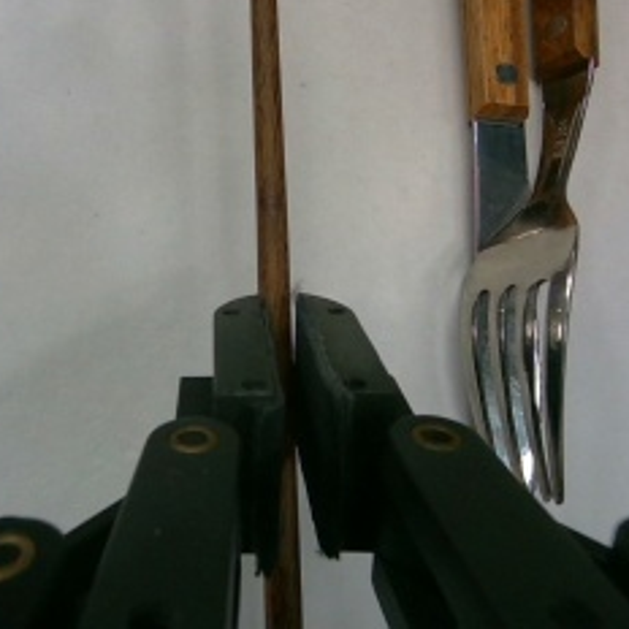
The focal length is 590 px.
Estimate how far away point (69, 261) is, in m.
0.129
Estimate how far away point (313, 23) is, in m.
0.150
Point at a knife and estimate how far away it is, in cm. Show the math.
Location: (492, 201)
Endpoints: (470, 115), (527, 112)
Apparent size = √((527 - 470)² + (115 - 112)²) = 57 px
Real size ≈ 1.3 cm
Depth = focal length · real size / apparent size = 590 · 1.3 / 57 = 13.5 cm
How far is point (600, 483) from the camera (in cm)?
13.1
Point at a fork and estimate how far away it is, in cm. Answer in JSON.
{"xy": [519, 277], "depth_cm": 12.7}
